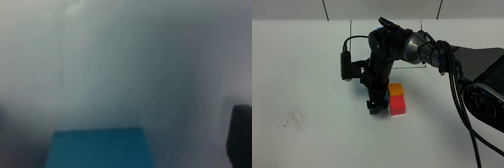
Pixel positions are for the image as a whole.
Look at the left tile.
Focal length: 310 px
For the blue cube at x=99, y=148, give the up-or-down offset from the gripper's boresight in the wrist image. Use meters. Roughly is fine. Format: JSON Positive means down. Answer: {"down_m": 0.01}
